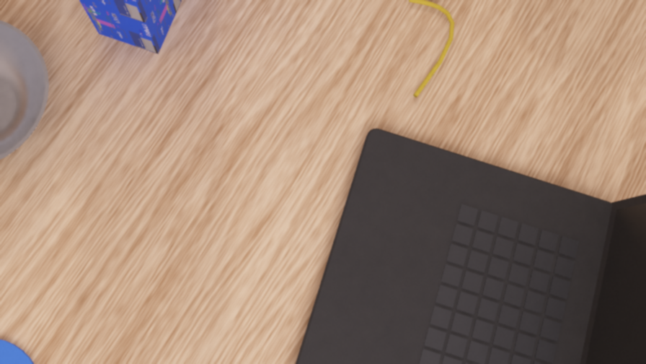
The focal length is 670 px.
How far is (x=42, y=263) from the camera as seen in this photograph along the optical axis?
0.581m

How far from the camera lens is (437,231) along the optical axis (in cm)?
59.7

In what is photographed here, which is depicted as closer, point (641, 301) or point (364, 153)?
point (641, 301)

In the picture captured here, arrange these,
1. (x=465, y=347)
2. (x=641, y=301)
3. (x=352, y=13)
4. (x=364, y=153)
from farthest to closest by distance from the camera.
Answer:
(x=352, y=13), (x=364, y=153), (x=465, y=347), (x=641, y=301)

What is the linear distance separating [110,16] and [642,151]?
51.0 cm

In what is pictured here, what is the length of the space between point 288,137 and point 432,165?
5.37 inches

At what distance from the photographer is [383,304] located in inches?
22.76

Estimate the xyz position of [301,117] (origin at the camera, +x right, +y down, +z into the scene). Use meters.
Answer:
(-0.020, -0.061, 0.628)

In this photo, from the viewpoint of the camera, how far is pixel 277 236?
1.966ft

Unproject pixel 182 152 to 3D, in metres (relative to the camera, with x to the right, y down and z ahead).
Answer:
(-0.130, -0.027, 0.613)

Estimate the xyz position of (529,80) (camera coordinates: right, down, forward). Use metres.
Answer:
(0.202, -0.099, 0.651)

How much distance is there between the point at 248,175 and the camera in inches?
24.06

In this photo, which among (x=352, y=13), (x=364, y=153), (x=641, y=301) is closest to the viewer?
(x=641, y=301)

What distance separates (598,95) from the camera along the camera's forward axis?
65.2 cm

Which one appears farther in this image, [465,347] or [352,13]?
[352,13]

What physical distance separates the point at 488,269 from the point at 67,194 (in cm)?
38.1

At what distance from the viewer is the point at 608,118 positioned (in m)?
0.646

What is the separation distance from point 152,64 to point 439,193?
29.5 cm

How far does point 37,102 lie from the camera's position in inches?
23.50

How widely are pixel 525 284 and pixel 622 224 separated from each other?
0.328ft

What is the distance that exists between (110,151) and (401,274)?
285 millimetres

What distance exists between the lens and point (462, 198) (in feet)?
1.986
